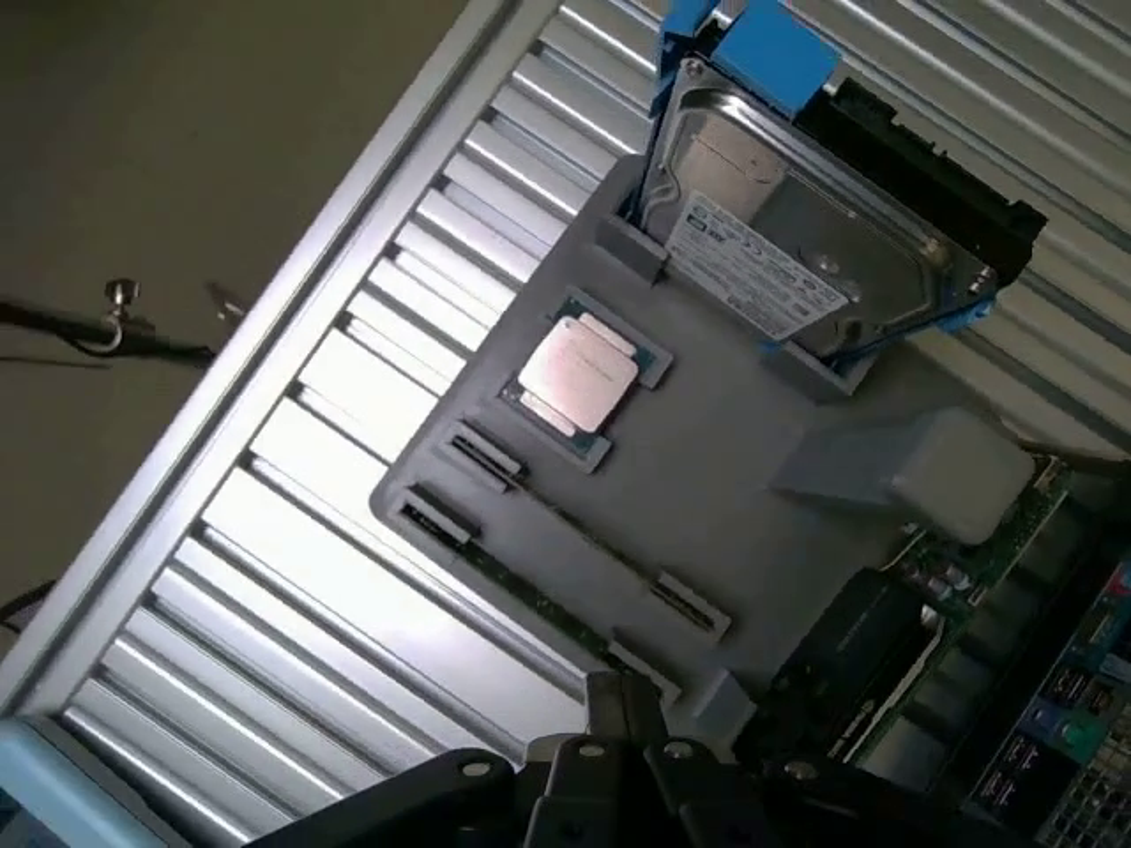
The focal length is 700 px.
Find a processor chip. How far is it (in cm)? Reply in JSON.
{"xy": [578, 371], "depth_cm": 30.5}
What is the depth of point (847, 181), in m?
0.174
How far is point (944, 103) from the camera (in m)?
0.333
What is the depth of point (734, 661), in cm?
31.1
